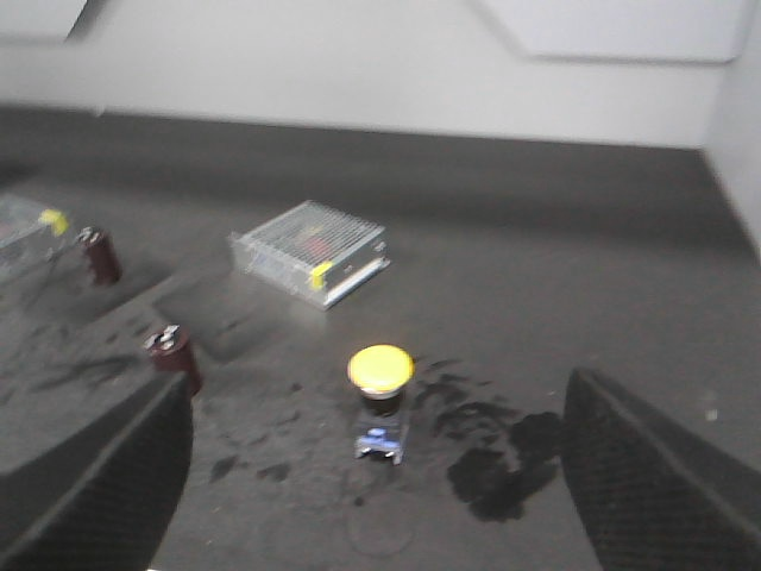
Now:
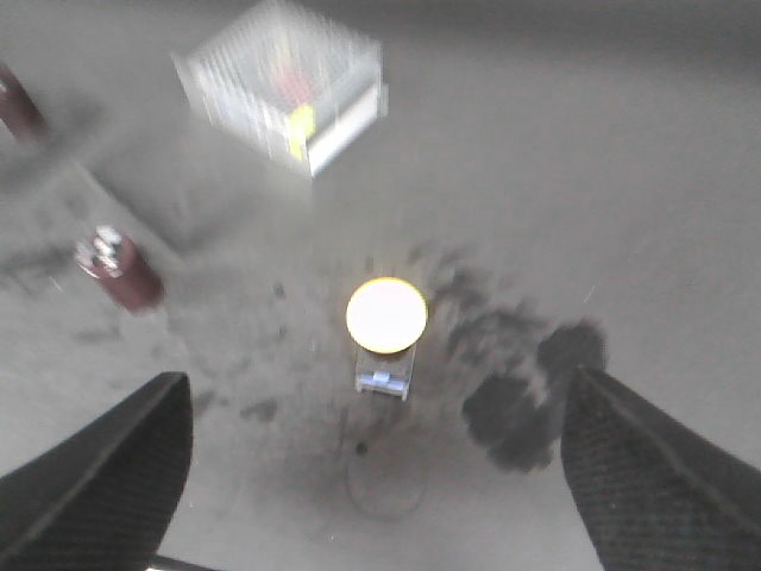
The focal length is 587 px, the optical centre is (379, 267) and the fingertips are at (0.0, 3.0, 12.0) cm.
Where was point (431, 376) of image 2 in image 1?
[420, 448]
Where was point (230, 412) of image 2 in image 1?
[248, 472]
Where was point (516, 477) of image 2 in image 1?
[493, 526]
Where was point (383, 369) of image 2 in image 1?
[379, 425]
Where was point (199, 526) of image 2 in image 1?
[215, 559]
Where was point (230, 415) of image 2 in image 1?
[248, 475]
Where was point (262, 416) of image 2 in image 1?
[275, 476]
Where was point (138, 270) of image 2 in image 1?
[187, 355]
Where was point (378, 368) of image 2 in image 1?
[375, 424]
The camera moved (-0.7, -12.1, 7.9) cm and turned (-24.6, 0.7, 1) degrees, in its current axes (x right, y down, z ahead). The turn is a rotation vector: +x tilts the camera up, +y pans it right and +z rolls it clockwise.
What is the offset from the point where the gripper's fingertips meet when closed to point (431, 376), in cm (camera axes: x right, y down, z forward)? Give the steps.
Match in image 1: (420, 448)
Lens distortion: small
Without the rotation = (420, 448) rotated by (24.6, -0.7, -1) degrees = (412, 189)
Disparity in y = 189 - 376 = -187 px
Pixels from centre = 189 - 267 = -78 px
Depth = (focal length · move down - pixels from centre · move ahead) / disparity = (587 · (-12.1) - (-78) · 7.9) / (-187) = (-7102.7 - (-616.2)) / (-187) = -6486.5 / (-187) = 34.7 cm
Right of the camera = (x - centre x) · depth / focal length = (431 - 379) · 34.7 / 587 = 3.1 cm
Down from the camera = (y - centre y) · depth / focal length = (376 - 267) · 34.7 / 587 = 6.4 cm
From the fingertips = (right, down, depth) - fingertips = (3.1, 6.4, 34.7) - (0.0, 3.0, 12.0) = (3.1, 3.4, 22.7) cm
Between the fingers? no
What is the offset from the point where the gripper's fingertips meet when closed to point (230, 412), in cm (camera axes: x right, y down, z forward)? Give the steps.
Match in image 1: (248, 472)
Lens distortion: small
Without the rotation = (248, 472) rotated by (24.6, -0.7, -1) degrees = (249, 214)
Disparity in y = 214 - 412 = -198 px
Pixels from centre = 214 - 267 = -53 px
Depth = (focal length · move down - pixels from centre · move ahead) / disparity = (587 · (-12.1) - (-53) · 7.9) / (-198) = (-7102.7 - (-418.7)) / (-198) = -6684 / (-198) = 33.8 cm
Right of the camera = (x - centre x) · depth / focal length = (230 - 379) · 33.8 / 587 = -8.6 cm
Down from the camera = (y - centre y) · depth / focal length = (412 - 267) · 33.8 / 587 = 8.3 cm
From the fingertips = (right, down, depth) - fingertips = (-8.6, 8.3, 33.8) - (0.0, 3.0, 12.0) = (-8.6, 5.3, 21.8) cm
Between the fingers? no
